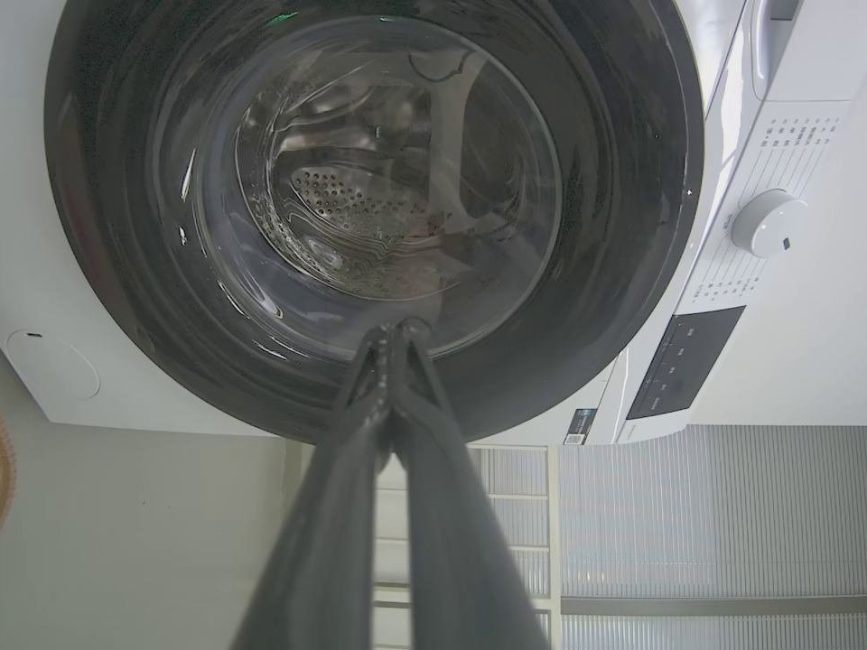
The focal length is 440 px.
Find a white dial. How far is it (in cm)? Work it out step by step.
Pixel: (769, 224)
Edge pixels: (751, 254), (783, 190)
Size in pixels = sqrt((783 - 751)^2 + (254 - 190)^2) = 72 px
True size ≈ 5.7 cm
Depth = focal length * true size / size in pixels = 440 * 5.7 / 72 = 34.8 cm
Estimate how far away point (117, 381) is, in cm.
53.3
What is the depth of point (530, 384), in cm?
42.4
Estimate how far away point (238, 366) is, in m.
0.441
